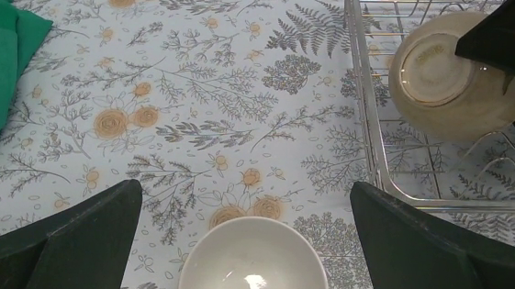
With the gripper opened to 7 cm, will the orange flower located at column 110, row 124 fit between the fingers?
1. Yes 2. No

1.

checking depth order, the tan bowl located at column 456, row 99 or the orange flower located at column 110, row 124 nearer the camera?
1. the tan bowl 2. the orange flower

1.

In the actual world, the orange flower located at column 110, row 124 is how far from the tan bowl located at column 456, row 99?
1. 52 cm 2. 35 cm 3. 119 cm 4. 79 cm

2.

